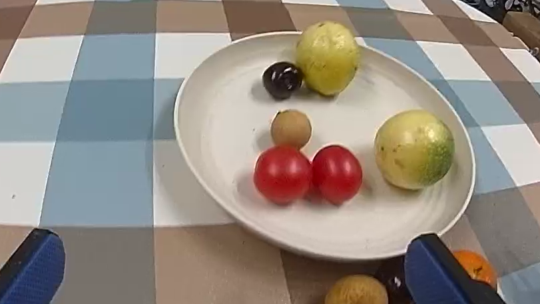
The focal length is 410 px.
Which should a helper touch first if told to work through the objects from right to left in this photo, the yellow-green fruit at column 328, row 51 or the large green-yellow fruit at column 413, row 144? -> the large green-yellow fruit
If the yellow-green fruit at column 328, row 51 is nudged a bit to the left in the camera view, does the horizontal gap between it and the large green-yellow fruit at column 413, row 144 shrink? -> no
With image rows numbered from the top starting at zero, is the row number of the large green-yellow fruit at column 413, row 144 smaller than that of the yellow-green fruit at column 328, row 51? -> no
Sweeping a ruler's edge top-to-bottom across the picture, which object does it meet first, the large green-yellow fruit at column 413, row 144 or the yellow-green fruit at column 328, row 51? -> the yellow-green fruit
